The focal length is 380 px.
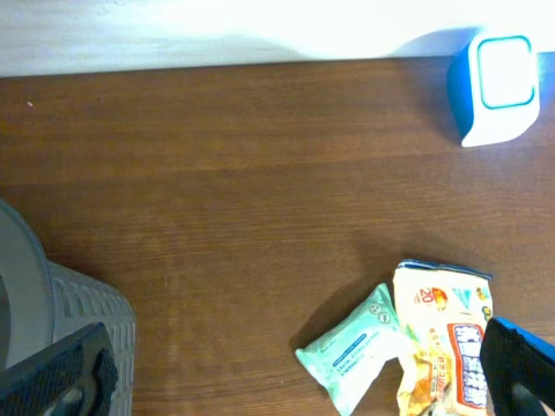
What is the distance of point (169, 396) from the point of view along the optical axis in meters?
0.42

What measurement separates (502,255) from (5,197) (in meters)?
0.63

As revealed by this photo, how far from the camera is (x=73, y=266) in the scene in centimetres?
45.5

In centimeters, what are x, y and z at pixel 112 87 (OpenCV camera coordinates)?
(-21.7, -16.0, 50.9)

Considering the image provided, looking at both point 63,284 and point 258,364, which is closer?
point 63,284

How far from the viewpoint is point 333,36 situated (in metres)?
0.48

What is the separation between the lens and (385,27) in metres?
0.47

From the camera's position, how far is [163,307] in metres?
0.45

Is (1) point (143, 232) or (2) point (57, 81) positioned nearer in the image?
(1) point (143, 232)

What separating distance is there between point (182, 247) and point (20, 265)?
0.890ft

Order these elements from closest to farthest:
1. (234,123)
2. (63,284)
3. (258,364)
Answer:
1. (63,284)
2. (258,364)
3. (234,123)

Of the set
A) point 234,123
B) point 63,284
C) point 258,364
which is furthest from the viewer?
point 234,123

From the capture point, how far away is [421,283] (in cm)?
40.9

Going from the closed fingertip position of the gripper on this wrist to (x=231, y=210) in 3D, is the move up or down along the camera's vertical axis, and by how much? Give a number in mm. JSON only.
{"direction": "up", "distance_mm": 30}

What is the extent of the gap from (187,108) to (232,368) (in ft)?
1.08

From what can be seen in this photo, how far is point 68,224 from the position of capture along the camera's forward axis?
466mm

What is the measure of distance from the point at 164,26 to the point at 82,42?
0.10 m

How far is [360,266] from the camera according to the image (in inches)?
18.16

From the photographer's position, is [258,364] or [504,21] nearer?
[258,364]

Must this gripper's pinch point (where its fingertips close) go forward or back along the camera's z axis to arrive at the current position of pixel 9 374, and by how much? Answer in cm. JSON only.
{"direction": "back", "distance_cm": 2.5}

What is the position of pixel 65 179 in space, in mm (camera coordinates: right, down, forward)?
(-262, -35, 479)

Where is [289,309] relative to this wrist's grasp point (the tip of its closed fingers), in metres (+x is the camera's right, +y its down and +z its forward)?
(0.010, 0.087, 0.353)

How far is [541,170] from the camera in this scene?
0.50 m

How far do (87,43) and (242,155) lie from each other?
22.8cm

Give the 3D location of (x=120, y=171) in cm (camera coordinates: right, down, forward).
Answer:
(-19.6, -4.6, 48.3)

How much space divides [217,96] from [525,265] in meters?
0.46

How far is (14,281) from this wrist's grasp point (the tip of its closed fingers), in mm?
165
